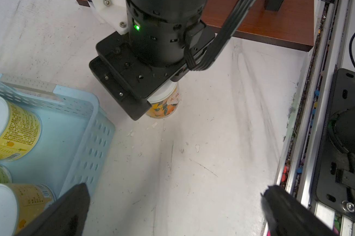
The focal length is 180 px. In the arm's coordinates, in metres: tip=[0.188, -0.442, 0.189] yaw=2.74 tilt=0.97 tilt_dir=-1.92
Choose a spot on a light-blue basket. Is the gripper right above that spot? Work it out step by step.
Light-blue basket: pixel (80, 100)
Going straight down, the gripper lands at: (188, 196)
Gap right in the picture ≈ -0.126 m
Gap up in the picture ≈ 0.097 m
Picture right, in the arm's axes = (cos(yaw), sin(yaw)) = (cos(2.74), sin(2.74)) = (-0.920, 0.391)
Picture up, in the arm's axes = (-sin(yaw), cos(yaw)) = (-0.391, -0.920)
Move = gap right × picture right + gap up × picture up = -0.126 × (-0.920, 0.391) + 0.097 × (-0.391, -0.920) = (0.078, -0.139) m
New position = tip + move = (0.188, -0.442) + (0.078, -0.139) = (0.266, -0.581) m
Distance to move = √(0.078² + (-0.139)²) = 0.159 m
Lined up (within 0.02 m)? 0.159 ≥ 0.02, so no
